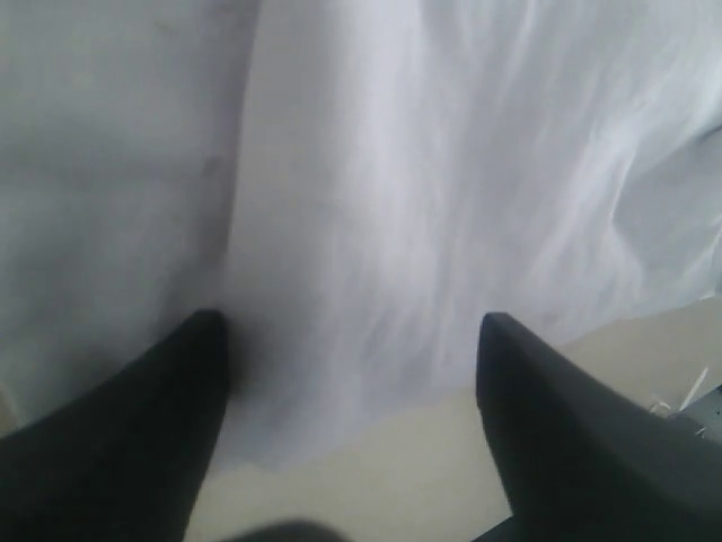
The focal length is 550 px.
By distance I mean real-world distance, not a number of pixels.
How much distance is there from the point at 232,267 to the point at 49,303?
3.9 centimetres

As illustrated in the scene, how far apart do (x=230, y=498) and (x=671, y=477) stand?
14.4 centimetres

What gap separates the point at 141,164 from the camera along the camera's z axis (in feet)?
0.360

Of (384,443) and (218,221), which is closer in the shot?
(218,221)

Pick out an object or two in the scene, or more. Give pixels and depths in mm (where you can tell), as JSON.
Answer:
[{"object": "table", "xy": [440, 463]}, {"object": "white T-shirt", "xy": [372, 192], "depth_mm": 139}]

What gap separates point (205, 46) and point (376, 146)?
45mm

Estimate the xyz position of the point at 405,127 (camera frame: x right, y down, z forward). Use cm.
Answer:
(1.2, -3.0, 14.1)

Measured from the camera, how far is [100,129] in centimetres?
10.2

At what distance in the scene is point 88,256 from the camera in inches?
4.42

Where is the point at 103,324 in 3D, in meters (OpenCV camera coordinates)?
(-0.055, 0.017, 0.120)

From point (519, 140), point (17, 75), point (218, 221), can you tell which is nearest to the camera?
point (17, 75)

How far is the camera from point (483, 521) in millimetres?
323

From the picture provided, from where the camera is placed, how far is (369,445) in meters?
0.214

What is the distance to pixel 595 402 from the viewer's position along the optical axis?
8.9cm

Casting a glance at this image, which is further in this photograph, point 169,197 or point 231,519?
point 231,519

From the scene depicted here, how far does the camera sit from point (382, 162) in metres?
0.138

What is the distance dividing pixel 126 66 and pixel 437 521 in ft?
0.869

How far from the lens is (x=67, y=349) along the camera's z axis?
0.118 metres
